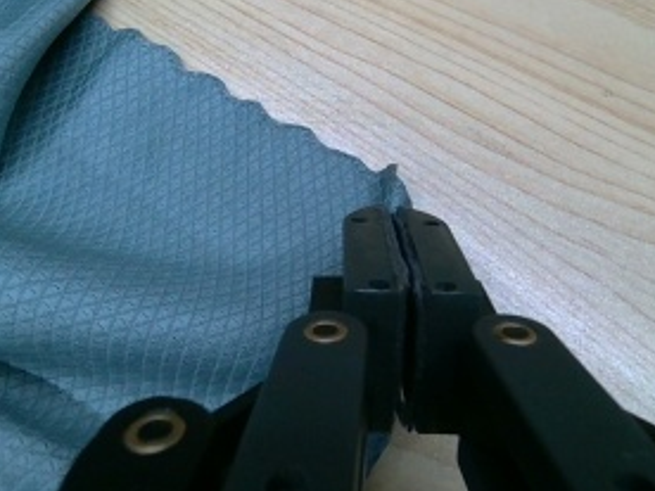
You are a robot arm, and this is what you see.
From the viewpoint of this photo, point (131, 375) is 9.0 cm away.
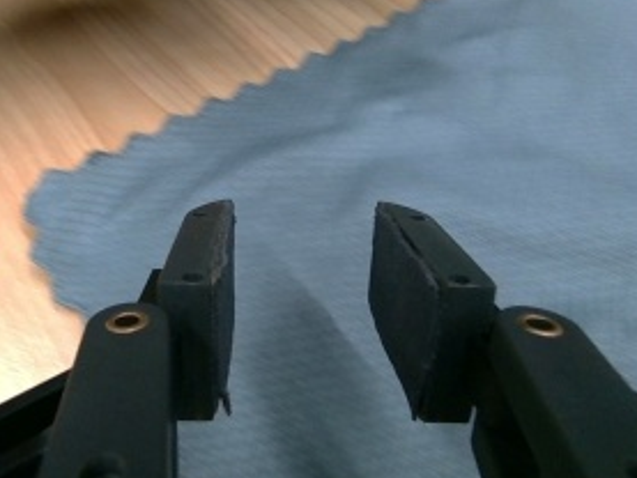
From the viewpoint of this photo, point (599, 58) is 18.5 cm away.
